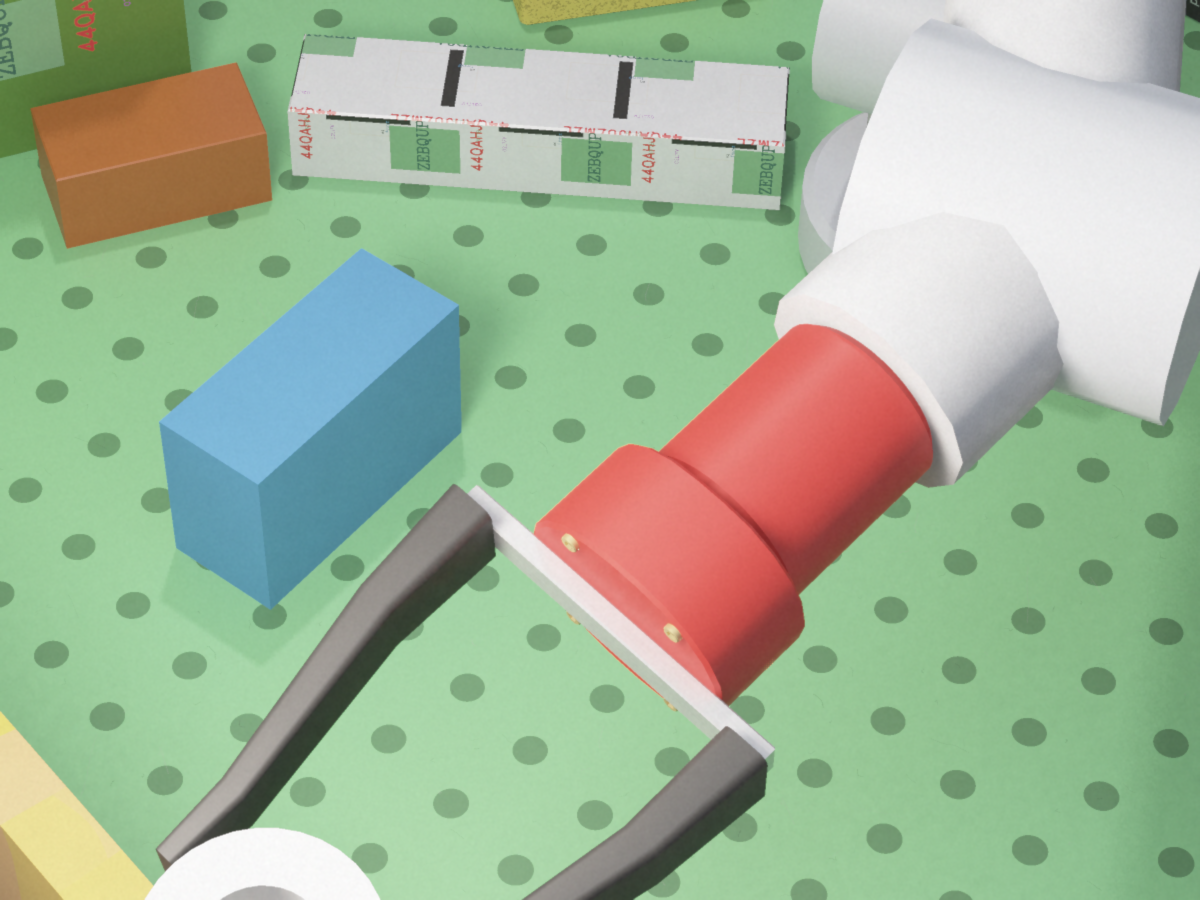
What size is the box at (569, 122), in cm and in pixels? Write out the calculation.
Physical size ≈ 19.7 cm
Edge pixels: (289, 103), (784, 138)
Size in pixels = √((784 − 289)² + (138 − 103)²) = 496 px
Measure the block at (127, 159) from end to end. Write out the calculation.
Physical size ≈ 8.9 cm
Edge pixels: (43, 179), (263, 128)
Size in pixels = √((263 − 43)² + (179 − 128)²) = 226 px
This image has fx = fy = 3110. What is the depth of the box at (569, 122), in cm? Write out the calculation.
Depth = focal length × physical size / size in pixels = 3110 × 19.7 / 496 = 123.5 cm
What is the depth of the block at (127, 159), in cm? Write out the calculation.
Depth = focal length × physical size / size in pixels = 3110 × 8.9 / 226 = 122.5 cm
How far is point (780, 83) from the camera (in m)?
1.252
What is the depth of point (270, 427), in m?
1.083
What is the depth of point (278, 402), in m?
1.091
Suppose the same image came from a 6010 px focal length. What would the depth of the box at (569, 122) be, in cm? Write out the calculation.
Depth = focal length × physical size / size in pixels = 6010 × 19.7 / 496 = 238.7 cm
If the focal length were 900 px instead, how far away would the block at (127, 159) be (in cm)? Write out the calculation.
Depth = focal length × physical size / size in pixels = 900 × 8.9 / 226 = 35.4 cm
